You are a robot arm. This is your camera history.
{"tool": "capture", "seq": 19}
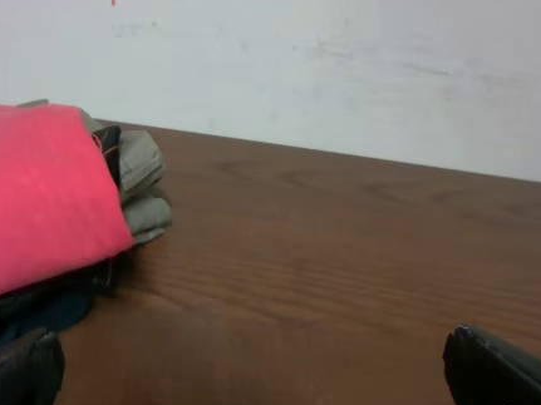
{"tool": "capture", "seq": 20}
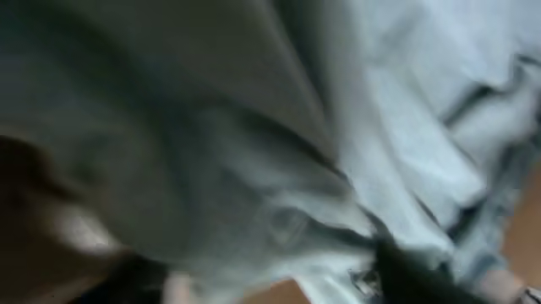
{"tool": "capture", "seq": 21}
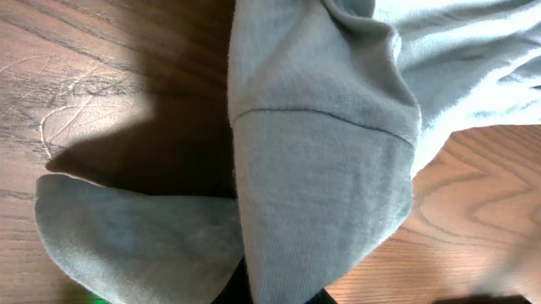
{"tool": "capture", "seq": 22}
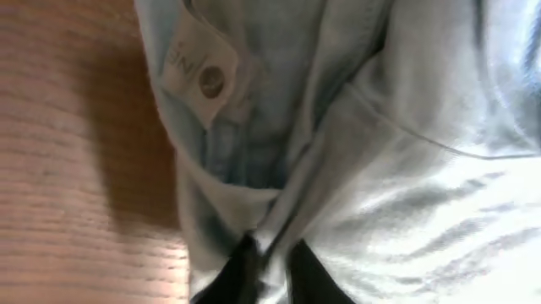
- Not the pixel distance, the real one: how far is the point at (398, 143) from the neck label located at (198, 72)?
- About 6.5 centimeters.
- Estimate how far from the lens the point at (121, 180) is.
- About 7.8 centimeters from the camera.
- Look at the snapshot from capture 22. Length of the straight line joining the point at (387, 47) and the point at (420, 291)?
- 11.5 centimeters or so.
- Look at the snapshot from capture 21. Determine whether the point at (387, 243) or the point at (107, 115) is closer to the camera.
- I'd say the point at (107, 115).
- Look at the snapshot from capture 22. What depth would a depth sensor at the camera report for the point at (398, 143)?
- Estimated at 8.9 centimeters.
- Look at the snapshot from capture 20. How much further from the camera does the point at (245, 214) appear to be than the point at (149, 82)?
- Roughly 3.3 centimeters farther from the camera.
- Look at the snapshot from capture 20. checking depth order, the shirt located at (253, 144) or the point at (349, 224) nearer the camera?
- The closer one is the shirt located at (253, 144).
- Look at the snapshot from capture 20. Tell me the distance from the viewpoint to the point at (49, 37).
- It's roughly 6.6 centimeters from the lens.
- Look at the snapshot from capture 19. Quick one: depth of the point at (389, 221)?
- Approximately 47.4 centimeters.
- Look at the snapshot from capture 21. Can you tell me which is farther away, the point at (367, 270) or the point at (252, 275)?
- Looks like the point at (367, 270).
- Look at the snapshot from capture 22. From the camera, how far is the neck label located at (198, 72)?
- I'd estimate 7.0 centimeters.
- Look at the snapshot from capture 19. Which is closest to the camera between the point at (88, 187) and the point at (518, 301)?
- Should be the point at (88, 187).
